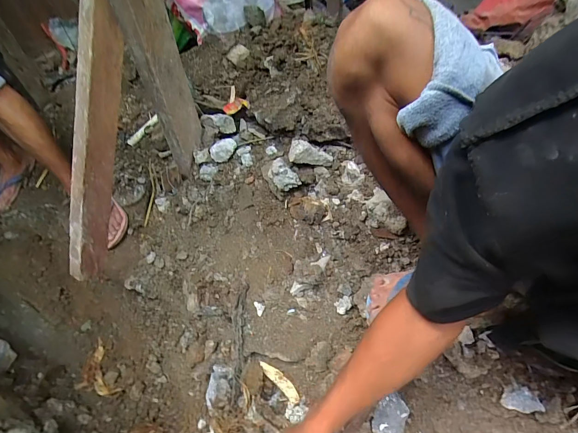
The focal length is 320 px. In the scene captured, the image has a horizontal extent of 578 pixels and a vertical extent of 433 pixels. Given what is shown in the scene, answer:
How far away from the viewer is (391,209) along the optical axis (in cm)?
61.0

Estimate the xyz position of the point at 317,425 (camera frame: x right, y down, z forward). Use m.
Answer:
(0.036, 0.267, 0.402)

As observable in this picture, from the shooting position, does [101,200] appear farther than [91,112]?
Yes

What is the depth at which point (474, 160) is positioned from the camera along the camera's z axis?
0.220 metres

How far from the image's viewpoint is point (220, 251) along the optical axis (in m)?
0.768

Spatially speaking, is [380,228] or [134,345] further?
[134,345]

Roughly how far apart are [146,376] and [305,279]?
0.573 m

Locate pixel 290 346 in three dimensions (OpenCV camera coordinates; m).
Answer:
(0.004, 0.263, 0.636)

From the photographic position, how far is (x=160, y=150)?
95.7 centimetres

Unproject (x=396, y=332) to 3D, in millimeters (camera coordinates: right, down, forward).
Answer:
(127, 137, 372)

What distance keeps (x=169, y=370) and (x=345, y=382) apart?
0.602 meters

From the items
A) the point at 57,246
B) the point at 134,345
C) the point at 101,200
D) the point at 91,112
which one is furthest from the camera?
the point at 57,246

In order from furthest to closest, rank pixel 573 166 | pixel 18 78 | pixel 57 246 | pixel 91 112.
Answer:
1. pixel 18 78
2. pixel 57 246
3. pixel 91 112
4. pixel 573 166

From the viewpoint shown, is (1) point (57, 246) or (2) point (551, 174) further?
(1) point (57, 246)

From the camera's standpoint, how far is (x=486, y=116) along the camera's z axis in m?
0.210

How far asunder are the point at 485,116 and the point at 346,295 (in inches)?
18.13

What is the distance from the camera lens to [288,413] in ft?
2.019

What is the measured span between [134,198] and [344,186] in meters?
0.644

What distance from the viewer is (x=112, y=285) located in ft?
3.060

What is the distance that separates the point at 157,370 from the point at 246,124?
0.712 metres

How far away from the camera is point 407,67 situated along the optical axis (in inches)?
12.86

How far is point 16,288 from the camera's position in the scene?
3.605 ft

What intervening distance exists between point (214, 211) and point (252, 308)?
0.272 meters
